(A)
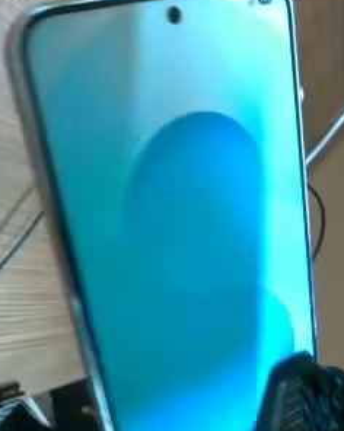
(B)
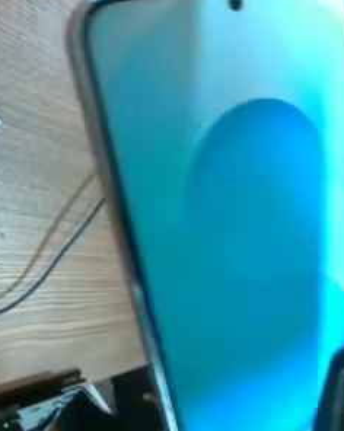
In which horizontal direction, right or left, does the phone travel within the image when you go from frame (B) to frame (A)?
Left.
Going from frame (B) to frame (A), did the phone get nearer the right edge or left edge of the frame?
Left edge.
